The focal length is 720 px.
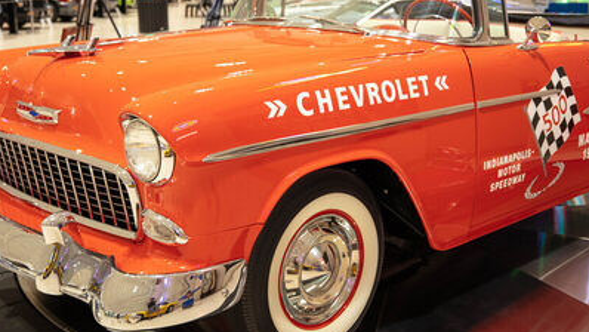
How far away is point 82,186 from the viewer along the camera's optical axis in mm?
2410

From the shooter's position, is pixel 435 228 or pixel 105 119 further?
pixel 435 228

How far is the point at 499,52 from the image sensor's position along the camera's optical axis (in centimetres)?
294

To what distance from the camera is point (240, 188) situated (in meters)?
2.15

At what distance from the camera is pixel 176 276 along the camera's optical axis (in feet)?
6.86

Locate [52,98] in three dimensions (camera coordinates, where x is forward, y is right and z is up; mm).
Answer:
(2478, -818, 228)

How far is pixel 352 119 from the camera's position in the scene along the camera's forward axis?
7.80 feet

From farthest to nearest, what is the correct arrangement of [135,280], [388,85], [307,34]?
[307,34], [388,85], [135,280]

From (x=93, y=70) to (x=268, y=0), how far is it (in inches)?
51.9

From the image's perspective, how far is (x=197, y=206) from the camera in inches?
82.4

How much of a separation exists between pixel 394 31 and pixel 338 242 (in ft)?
3.22

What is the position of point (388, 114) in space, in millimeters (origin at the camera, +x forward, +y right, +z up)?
(2473, 325, 177)

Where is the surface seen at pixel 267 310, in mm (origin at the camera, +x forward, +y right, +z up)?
(2330, -87, -464)

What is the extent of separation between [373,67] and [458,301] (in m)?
1.13

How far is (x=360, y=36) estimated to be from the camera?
3.02 metres

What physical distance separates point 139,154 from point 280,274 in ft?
2.05

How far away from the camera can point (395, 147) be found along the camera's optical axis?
2518mm

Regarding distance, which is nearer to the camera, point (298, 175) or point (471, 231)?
point (298, 175)

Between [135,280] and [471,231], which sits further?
[471,231]

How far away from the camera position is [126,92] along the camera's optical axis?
2.28 m

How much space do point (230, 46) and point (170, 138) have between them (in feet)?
3.13

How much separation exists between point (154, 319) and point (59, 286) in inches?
15.1

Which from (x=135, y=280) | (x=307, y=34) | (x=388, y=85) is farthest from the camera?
(x=307, y=34)
